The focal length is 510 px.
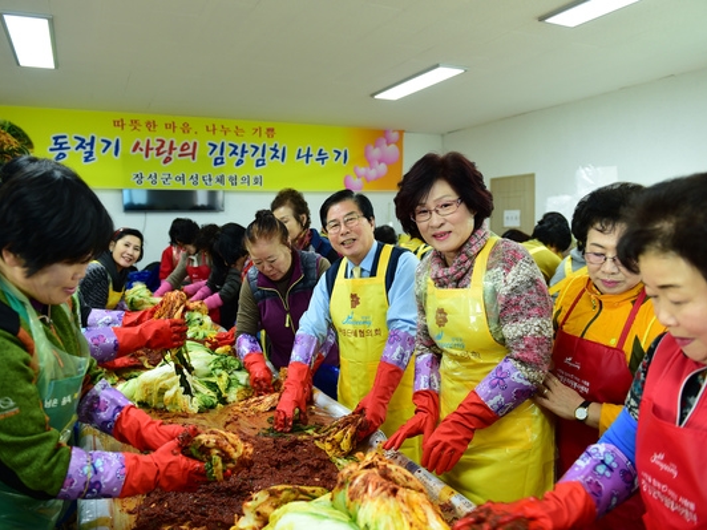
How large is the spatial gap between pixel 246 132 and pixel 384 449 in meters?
8.11

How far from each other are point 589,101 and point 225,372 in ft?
23.3

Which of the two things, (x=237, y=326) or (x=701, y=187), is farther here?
(x=237, y=326)

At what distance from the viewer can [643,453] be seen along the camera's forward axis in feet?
4.11

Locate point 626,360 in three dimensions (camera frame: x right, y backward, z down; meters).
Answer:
(1.01, -1.92, 0.35)

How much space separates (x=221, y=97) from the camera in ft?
24.4

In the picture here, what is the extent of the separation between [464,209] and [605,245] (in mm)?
535

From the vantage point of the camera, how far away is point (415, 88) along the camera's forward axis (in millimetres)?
7131

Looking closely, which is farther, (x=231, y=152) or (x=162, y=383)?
(x=231, y=152)

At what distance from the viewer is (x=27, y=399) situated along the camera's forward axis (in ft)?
3.94

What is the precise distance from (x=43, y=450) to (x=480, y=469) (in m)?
1.56

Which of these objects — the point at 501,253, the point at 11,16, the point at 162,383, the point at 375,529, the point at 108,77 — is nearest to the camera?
the point at 375,529

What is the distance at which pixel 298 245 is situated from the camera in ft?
14.0

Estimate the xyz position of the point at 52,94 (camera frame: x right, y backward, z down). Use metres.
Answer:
(-4.26, -7.02, -2.41)

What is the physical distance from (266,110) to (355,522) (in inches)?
311

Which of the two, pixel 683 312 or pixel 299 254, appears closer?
pixel 683 312

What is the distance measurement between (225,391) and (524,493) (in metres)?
1.61

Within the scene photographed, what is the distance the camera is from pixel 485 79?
6702mm

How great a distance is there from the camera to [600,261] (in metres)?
1.98

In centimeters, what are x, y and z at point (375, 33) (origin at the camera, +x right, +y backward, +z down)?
(22, -508, -231)

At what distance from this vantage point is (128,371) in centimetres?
318

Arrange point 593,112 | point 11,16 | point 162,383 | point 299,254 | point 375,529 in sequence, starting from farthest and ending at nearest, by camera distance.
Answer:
point 593,112
point 11,16
point 299,254
point 162,383
point 375,529

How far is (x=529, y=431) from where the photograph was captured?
2043 millimetres
